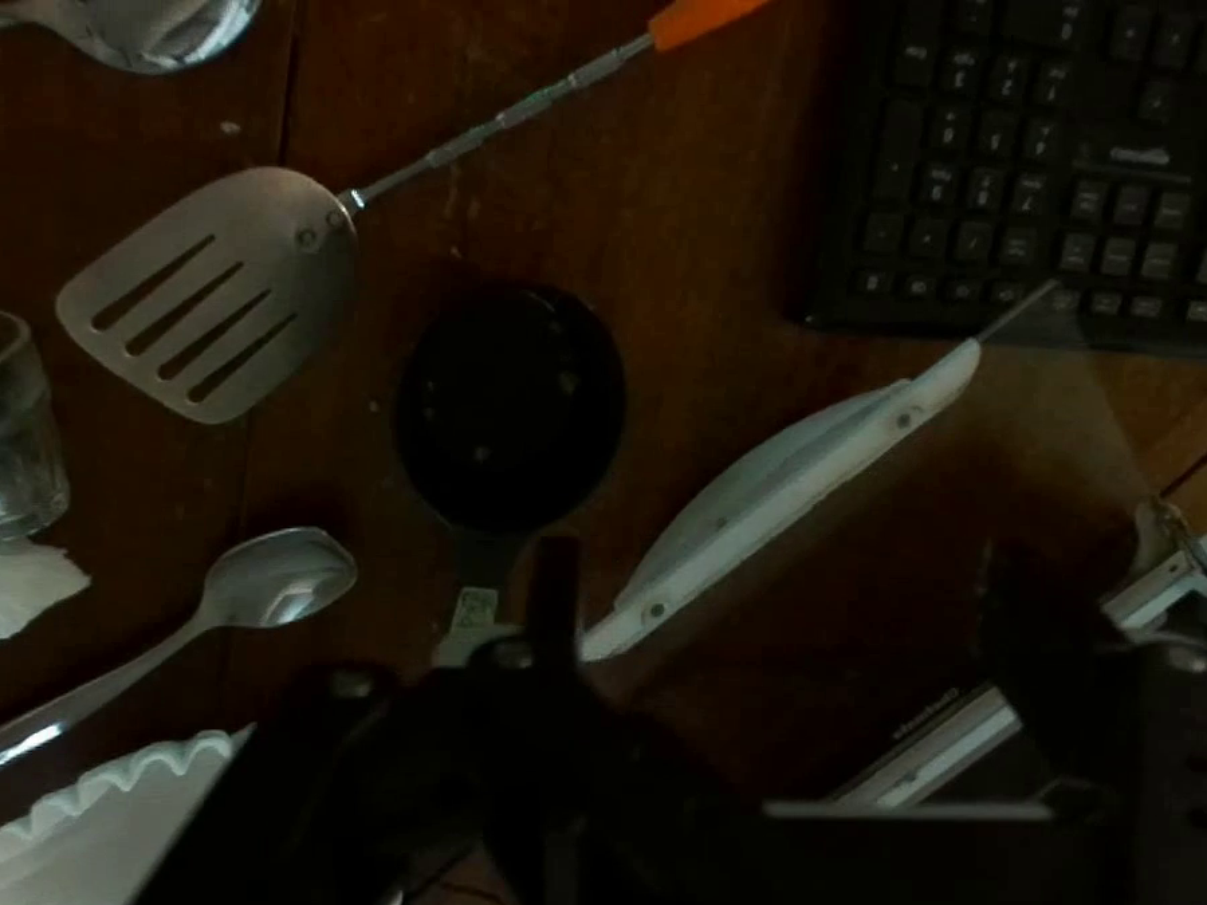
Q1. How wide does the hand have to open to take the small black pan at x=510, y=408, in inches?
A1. 3 in.

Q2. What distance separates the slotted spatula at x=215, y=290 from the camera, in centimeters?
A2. 33 cm.

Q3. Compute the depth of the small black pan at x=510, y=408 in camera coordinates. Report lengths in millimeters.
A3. 371 mm.

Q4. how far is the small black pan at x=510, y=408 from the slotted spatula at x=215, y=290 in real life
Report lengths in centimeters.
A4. 11 cm.

